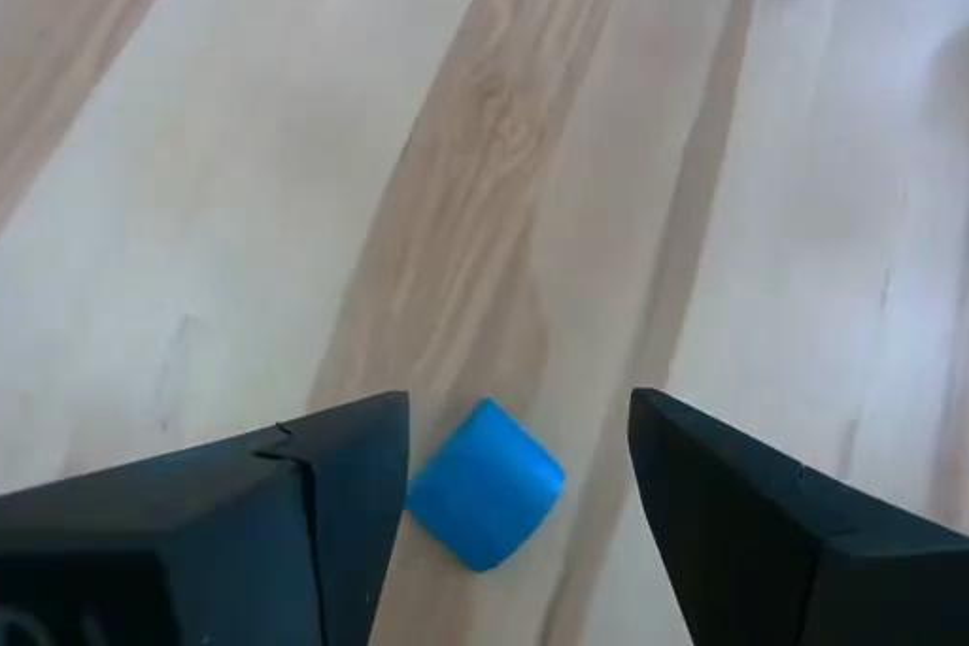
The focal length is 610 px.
- Determine whether the small blue block @ x=486, y=482 is narrower than 16 millimeters.
Options: No | Yes
- No
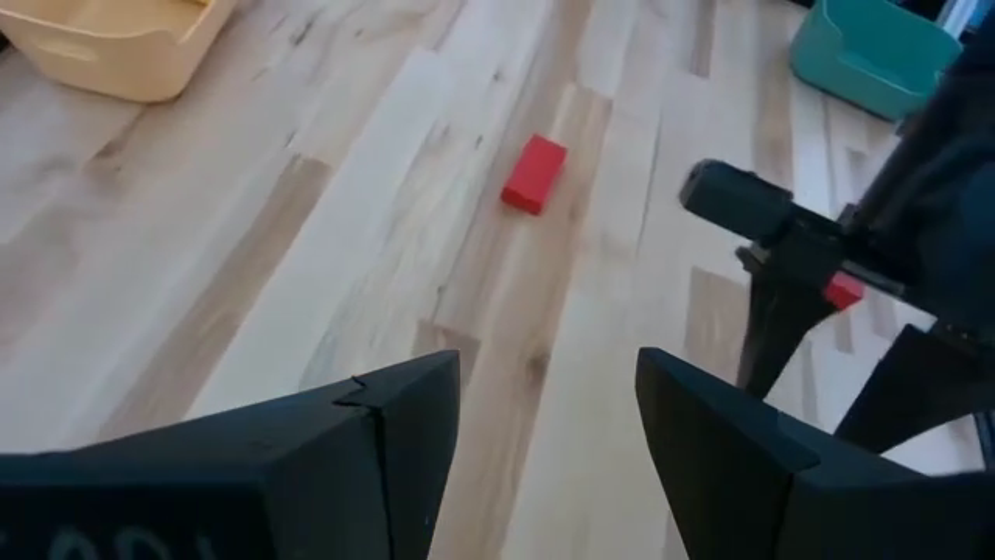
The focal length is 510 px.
- Determine whether the red block @ x=537, y=173 is narrower than 68 millimeters.
Options: No | Yes
- Yes
